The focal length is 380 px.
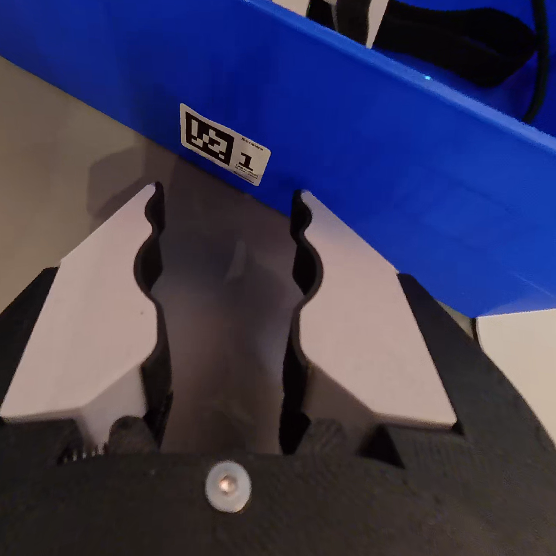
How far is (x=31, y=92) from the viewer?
0.539 feet

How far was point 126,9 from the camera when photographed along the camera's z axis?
0.10 metres

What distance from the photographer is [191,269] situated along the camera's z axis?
0.533 feet

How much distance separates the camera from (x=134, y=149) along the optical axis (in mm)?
170

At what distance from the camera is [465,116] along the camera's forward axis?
0.09 meters

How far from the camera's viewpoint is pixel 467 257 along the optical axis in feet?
0.45

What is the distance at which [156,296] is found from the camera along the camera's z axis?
6.12 inches

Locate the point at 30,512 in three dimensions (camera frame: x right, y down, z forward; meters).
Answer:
(-0.031, 0.029, 0.047)

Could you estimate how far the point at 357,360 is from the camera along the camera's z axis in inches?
3.01

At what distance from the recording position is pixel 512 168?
0.307 feet

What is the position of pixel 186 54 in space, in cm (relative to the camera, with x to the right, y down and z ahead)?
(-2.8, -6.8, 10.3)

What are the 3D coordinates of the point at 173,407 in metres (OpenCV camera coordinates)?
(-0.041, 0.047, 0.146)
